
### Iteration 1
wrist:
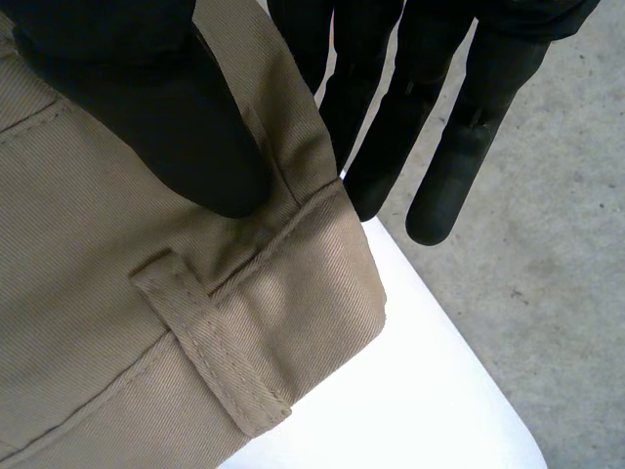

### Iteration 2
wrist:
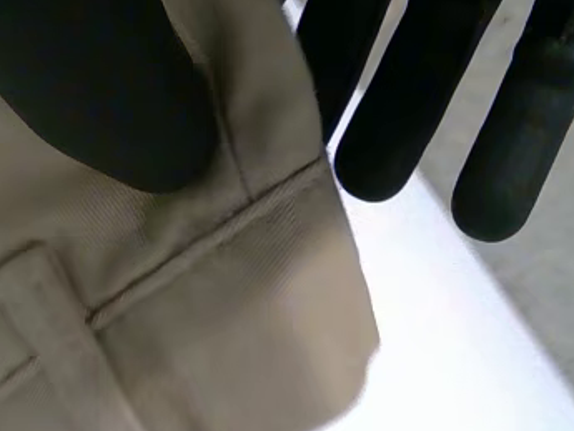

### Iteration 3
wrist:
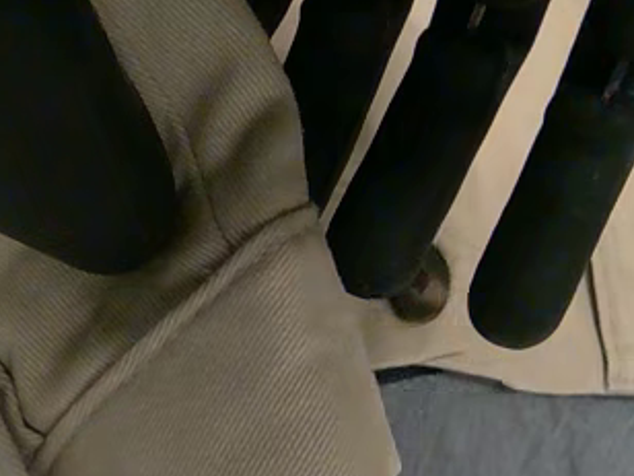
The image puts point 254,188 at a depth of 11 cm.
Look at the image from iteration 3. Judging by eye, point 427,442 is 19 cm from the camera.
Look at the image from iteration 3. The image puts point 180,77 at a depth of 11 cm.
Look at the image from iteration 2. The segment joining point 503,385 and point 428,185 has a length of 22 cm.
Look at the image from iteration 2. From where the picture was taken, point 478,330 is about 56 cm away.
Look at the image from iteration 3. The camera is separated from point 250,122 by 11 cm.
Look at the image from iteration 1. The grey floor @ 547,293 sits 57 cm from the camera.
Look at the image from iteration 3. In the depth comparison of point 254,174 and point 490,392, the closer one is point 254,174.
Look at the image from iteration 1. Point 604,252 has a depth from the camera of 53 cm.
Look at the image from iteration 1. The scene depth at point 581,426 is 59 cm.
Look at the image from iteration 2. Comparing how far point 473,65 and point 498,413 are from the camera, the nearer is point 498,413.
